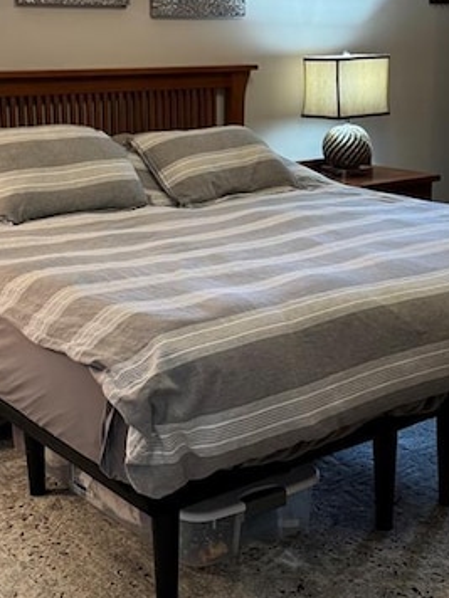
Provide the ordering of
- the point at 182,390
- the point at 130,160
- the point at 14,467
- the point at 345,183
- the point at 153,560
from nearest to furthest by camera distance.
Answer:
the point at 182,390
the point at 153,560
the point at 14,467
the point at 130,160
the point at 345,183

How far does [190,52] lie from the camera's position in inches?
171

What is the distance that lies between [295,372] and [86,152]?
5.59ft

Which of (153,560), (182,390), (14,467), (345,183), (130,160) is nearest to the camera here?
(182,390)

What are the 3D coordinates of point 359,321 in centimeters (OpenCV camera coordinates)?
(33, 5, 233)

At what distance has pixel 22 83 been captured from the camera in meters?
3.82

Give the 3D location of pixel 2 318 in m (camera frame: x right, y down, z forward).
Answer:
(-0.59, 0.05, 2.56)

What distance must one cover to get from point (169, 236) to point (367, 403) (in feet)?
3.45

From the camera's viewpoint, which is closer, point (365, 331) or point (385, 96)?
point (365, 331)

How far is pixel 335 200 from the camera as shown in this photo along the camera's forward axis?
3.69 meters

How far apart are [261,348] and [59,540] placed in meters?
0.91

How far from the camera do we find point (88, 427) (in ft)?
7.28

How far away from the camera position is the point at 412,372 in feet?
7.87

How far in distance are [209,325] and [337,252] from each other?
785 mm

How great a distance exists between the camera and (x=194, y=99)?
438cm

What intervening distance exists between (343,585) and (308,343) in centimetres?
64

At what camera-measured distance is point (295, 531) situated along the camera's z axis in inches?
104

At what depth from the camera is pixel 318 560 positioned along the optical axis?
2525 mm

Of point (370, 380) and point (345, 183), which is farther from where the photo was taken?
point (345, 183)

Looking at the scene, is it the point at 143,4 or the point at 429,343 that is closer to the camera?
the point at 429,343

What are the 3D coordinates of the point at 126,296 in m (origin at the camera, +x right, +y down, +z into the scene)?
(-0.24, -0.01, 2.35)

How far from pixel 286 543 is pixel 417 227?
1155 mm

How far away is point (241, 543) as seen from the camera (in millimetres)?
2564
